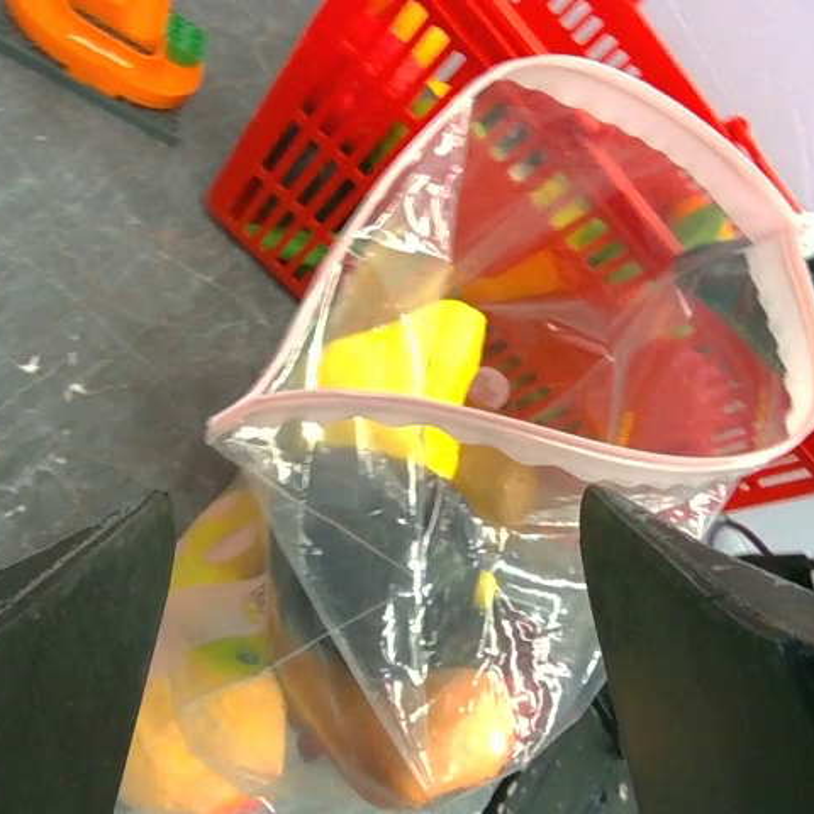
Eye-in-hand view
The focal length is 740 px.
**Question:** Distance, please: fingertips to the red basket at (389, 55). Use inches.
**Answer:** 11.6 inches in a straight line.

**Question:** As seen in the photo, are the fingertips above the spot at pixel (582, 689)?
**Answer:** Yes.

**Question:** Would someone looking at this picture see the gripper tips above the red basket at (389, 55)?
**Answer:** No.

